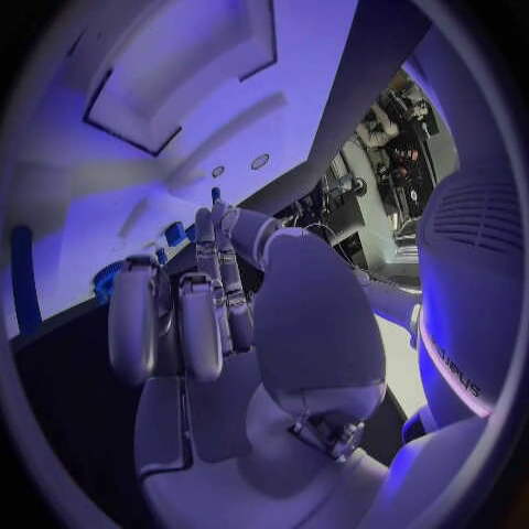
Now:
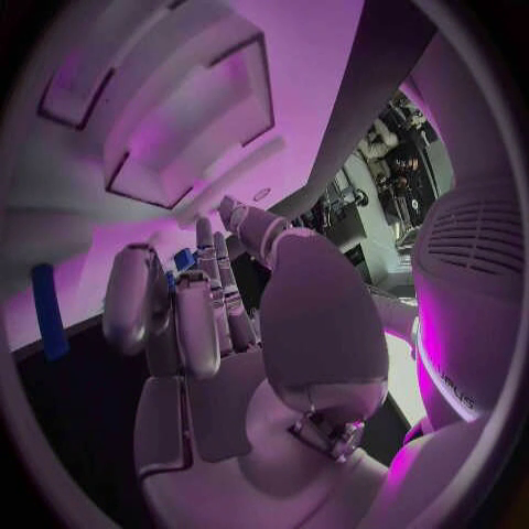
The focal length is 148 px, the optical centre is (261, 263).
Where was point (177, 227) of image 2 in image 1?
[167, 193]
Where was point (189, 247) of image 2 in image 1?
[181, 220]
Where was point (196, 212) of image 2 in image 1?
[188, 174]
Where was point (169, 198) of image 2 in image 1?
[155, 141]
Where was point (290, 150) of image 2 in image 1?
[291, 112]
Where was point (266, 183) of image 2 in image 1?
[265, 149]
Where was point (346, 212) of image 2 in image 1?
[345, 199]
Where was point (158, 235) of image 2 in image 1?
[146, 201]
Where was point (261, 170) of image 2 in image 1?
[260, 131]
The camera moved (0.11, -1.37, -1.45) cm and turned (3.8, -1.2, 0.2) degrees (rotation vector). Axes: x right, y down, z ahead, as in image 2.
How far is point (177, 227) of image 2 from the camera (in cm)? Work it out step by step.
Match in image 1: (167, 193)
Lens distortion: too large to triangulate
Estimated depth ~ 13.0 cm
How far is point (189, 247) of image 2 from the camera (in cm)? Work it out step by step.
Match in image 1: (181, 220)
Lens distortion: too large to triangulate
Estimated depth ~ 18.0 cm
